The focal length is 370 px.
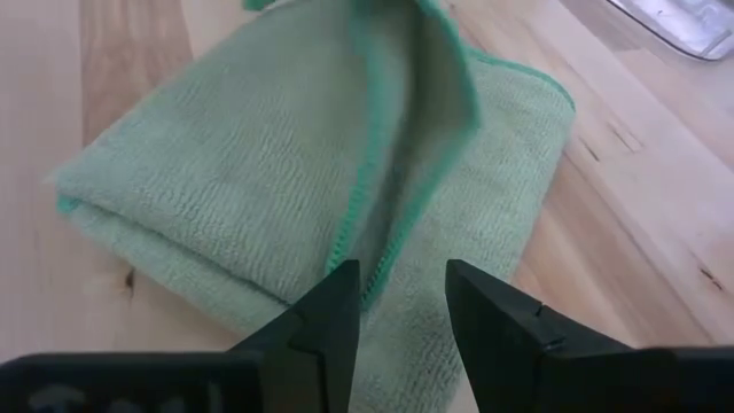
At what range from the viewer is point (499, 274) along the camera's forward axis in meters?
0.134

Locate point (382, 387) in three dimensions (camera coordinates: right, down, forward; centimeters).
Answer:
(0.4, 5.3, 11.0)

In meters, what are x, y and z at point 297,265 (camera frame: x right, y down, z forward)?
(-0.022, 0.018, 0.117)

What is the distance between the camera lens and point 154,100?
0.436 ft

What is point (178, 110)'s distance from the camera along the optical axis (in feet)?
0.436

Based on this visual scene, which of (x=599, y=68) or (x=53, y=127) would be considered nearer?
(x=53, y=127)

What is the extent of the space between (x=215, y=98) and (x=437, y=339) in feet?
0.380

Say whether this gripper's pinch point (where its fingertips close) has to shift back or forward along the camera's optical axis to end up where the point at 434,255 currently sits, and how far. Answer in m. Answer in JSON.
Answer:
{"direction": "forward", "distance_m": 0.024}

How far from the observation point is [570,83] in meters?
0.228

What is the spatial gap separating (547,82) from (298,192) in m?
0.145

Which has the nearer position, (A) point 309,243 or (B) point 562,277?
(A) point 309,243

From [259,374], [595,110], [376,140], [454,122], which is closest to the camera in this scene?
[259,374]

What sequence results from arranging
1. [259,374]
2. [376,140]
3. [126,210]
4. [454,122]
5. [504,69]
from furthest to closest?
[504,69] > [454,122] > [376,140] > [126,210] > [259,374]

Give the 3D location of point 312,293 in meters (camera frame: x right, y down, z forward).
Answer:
(-0.012, 0.018, 0.080)

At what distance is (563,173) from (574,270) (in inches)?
2.11

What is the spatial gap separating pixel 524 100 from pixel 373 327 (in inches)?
5.25

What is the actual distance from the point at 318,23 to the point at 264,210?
0.296 ft

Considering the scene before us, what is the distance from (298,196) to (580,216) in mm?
131

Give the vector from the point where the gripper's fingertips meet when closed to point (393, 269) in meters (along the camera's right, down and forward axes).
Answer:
(-0.002, 0.002, 0.019)

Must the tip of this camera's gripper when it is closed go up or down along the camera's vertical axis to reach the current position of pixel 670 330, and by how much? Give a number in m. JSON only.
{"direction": "down", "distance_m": 0.031}

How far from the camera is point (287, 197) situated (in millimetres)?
125

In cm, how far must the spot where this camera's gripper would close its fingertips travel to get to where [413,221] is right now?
3.1

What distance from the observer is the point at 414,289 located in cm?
12.6

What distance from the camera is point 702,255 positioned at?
174 mm

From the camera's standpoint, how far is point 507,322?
0.230ft

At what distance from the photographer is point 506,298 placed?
7.8cm

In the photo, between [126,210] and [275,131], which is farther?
[275,131]
